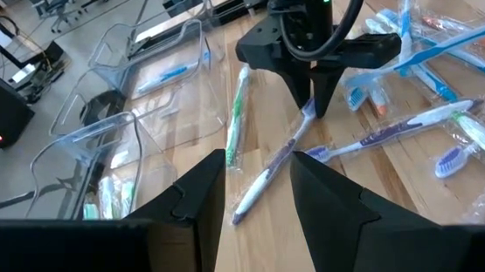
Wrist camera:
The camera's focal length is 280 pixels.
Query: how far do I still have to push forward to be even with the green toothbrush located at (234,121)
Result: 28.0 cm.
Query: If the gripper were to line up with the green toothbrush located at (234,121), would it shift left or right?
Result: Left.
